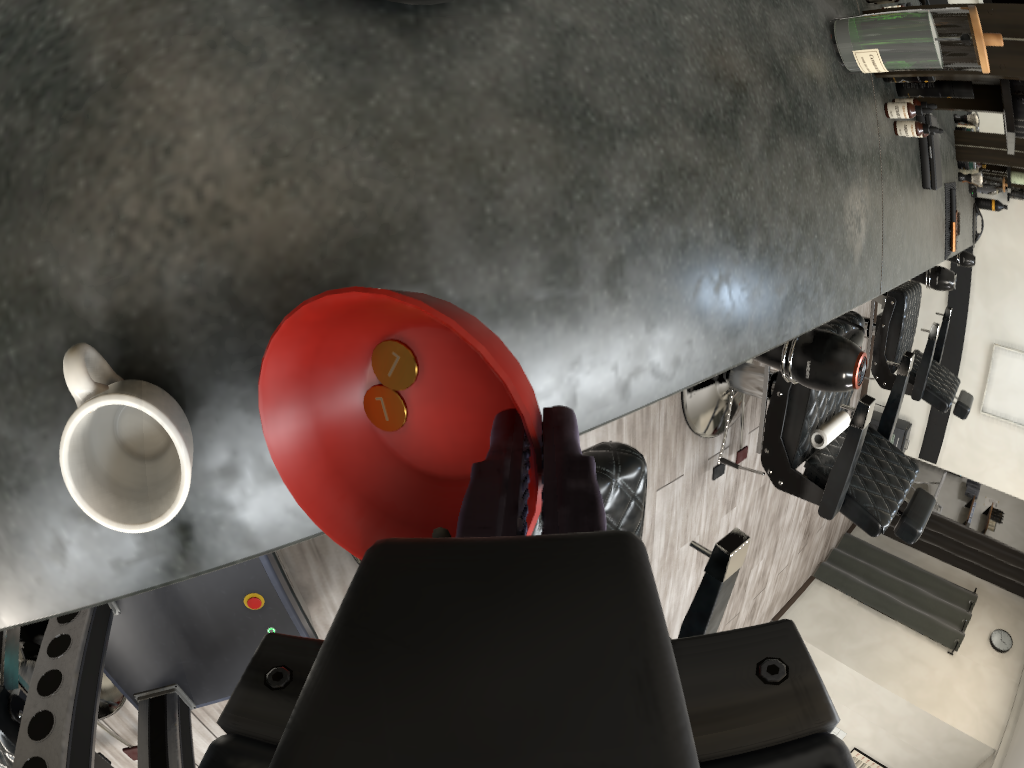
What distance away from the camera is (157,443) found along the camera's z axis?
0.188 metres

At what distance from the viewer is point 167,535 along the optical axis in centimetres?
20.4

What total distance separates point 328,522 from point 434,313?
11.4 centimetres

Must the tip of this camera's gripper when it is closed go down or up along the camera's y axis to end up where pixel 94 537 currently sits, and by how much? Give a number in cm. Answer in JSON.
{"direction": "down", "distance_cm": 6.9}

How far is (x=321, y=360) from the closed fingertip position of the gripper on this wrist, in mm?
95

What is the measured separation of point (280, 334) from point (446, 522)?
0.347 feet

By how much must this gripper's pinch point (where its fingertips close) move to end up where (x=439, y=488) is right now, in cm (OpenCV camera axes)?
(-4.2, 3.2, 4.3)

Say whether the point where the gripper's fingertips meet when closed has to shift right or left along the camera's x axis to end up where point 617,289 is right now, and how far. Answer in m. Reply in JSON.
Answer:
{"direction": "right", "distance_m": 0.067}

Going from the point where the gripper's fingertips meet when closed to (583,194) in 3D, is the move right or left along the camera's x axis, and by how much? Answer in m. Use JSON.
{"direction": "right", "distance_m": 0.038}

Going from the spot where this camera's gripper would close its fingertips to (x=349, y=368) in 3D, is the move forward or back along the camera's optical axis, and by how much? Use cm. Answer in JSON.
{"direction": "forward", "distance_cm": 3.2}

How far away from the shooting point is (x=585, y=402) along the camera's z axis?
1.103 ft

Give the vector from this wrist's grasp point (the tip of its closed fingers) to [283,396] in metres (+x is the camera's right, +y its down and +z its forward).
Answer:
(-0.104, -0.011, 0.012)

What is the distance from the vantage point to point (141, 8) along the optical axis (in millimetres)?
127

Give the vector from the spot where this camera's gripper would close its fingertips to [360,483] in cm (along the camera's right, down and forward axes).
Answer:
(-7.9, 3.0, 4.0)

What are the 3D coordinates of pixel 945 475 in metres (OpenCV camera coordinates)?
(5.709, 1.205, 4.250)

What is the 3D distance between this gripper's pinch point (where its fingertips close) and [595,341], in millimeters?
173

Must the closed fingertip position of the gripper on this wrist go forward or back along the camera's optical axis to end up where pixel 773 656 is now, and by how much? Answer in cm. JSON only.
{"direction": "back", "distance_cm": 11.9}

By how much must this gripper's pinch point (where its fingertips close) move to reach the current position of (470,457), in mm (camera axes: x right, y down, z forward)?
(-27, 17, 38)

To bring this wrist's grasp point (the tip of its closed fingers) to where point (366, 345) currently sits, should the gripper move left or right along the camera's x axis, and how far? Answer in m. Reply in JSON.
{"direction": "left", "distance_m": 0.071}

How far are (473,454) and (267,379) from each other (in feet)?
0.306
